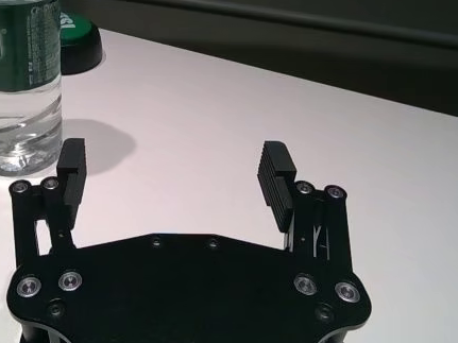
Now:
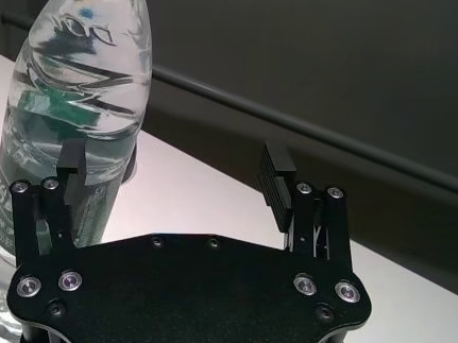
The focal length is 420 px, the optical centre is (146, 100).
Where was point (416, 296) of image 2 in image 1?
[364, 103]
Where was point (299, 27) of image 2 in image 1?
out of view
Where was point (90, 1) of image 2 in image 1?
out of view
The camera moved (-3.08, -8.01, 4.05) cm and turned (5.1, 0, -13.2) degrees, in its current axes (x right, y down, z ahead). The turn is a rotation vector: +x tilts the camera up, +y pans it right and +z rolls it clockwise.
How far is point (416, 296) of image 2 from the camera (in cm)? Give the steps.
In image 1: (364, 103)
Lens distortion: small
Without the rotation = (364, 103) rotated by (-5.1, 0, 13.2) degrees = (355, 191)
Shift in y = 191 - 296 = -105 px
Pixels from centre = 191 - 100 = 91 px
Depth = (focal length * move down - pixels from centre * move ahead) / shift = (420 * (-8.01) - 91 * 4.05) / (-105) = (-3364.2 - 368.55) / (-105) = -3732.75 / (-105) = 35.5 cm
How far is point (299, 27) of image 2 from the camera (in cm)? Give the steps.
In image 1: out of view, so can't triangulate
Depth ≈ 78.2 cm
